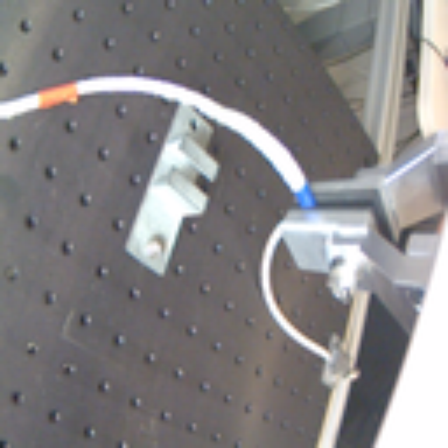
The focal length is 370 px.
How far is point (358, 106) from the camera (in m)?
1.398
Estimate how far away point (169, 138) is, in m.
0.245
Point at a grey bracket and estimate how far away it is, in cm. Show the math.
Position in the image: (173, 194)
Opposite edges: (152, 183), (205, 203)
Span in pixels = √((205 − 152)² + (203 − 183)²) = 57 px
Physical span ≈ 3.4 cm
Distance = focal length × physical span / span in pixels = 370 × 3.4 / 57 = 22.1 cm
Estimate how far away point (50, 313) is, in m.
0.198
